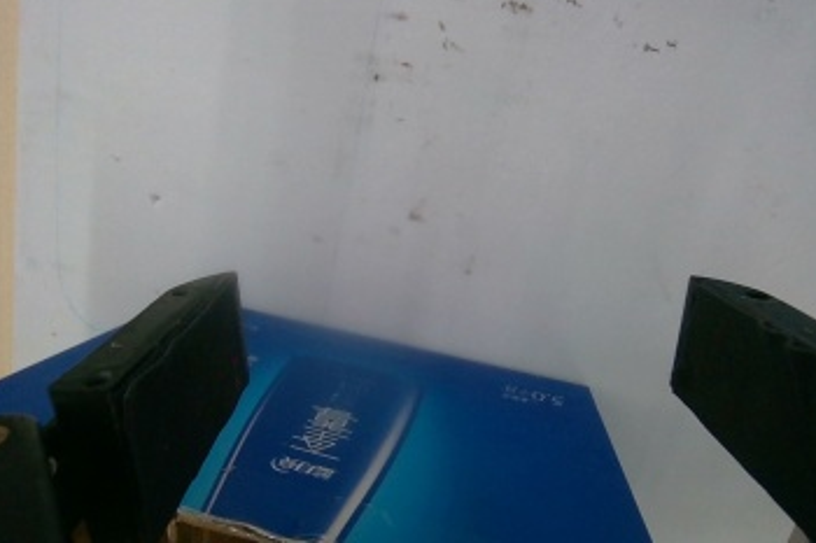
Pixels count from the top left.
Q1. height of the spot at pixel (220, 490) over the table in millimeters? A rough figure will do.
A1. 148 millimeters

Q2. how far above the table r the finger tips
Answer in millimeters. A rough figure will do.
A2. 169 millimeters

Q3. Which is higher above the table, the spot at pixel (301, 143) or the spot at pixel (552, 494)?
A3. the spot at pixel (552, 494)

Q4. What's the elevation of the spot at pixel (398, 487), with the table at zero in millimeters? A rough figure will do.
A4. 126 millimeters

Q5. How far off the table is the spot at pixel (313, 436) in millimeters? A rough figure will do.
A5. 110 millimeters

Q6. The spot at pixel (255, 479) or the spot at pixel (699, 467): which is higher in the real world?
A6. the spot at pixel (255, 479)

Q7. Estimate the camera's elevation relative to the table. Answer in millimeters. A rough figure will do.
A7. 278 millimeters

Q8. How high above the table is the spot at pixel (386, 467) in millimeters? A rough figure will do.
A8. 117 millimeters

